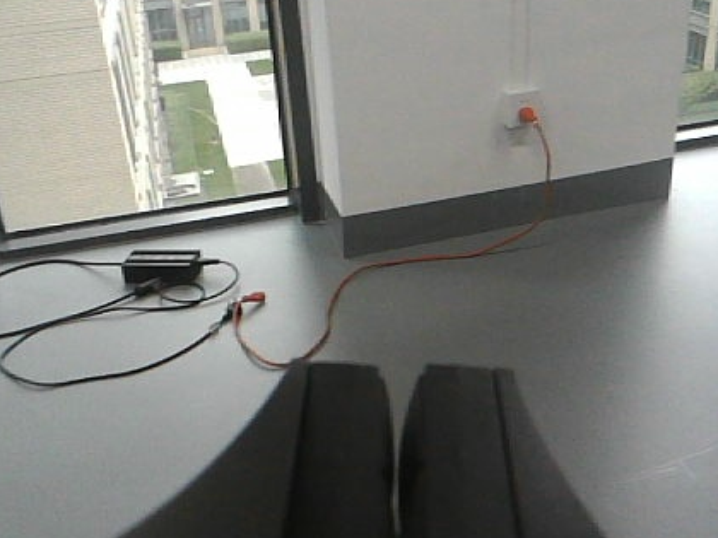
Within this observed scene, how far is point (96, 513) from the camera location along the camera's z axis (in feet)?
4.367

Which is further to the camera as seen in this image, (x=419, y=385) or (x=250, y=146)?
(x=250, y=146)

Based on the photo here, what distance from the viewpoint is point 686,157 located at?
2422mm

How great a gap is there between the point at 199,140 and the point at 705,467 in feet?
4.710

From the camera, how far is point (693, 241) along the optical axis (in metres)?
1.971

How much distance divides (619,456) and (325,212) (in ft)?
3.327

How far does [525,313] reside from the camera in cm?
174.6

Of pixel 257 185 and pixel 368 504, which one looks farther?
pixel 257 185

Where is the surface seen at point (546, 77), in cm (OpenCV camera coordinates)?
(44.2, -45.3, 196.7)

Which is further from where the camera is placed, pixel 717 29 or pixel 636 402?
pixel 717 29

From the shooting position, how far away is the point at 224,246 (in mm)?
2106

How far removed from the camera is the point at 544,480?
94 millimetres

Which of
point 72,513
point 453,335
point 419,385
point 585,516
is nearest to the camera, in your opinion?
point 585,516

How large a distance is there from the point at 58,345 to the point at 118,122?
63.8 cm

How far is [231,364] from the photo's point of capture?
1.657 metres

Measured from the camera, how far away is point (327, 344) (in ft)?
5.573

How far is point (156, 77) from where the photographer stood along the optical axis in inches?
82.30

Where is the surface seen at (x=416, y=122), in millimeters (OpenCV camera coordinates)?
(132, -340, 1931)

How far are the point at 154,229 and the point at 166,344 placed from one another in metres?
0.533

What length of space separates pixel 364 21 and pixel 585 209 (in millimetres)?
761

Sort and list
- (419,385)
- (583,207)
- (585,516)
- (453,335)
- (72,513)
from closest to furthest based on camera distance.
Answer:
1. (585,516)
2. (419,385)
3. (72,513)
4. (453,335)
5. (583,207)

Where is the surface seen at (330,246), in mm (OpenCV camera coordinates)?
(-69, -55, 2072)

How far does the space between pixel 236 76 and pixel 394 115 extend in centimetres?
47.0
